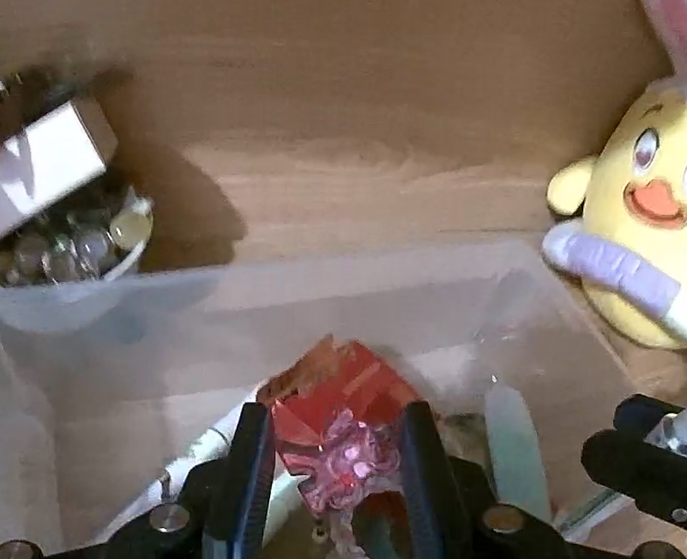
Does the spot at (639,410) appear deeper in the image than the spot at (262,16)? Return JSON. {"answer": false}
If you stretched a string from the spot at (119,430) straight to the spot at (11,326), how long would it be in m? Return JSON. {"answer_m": 0.072}
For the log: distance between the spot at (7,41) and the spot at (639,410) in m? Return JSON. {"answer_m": 0.323}
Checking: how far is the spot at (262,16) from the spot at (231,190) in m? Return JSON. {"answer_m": 0.109}
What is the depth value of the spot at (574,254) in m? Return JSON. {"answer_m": 0.305}
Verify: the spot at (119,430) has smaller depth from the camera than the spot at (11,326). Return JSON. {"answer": false}
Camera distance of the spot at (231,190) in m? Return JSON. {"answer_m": 0.315}
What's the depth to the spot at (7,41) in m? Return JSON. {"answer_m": 0.212}
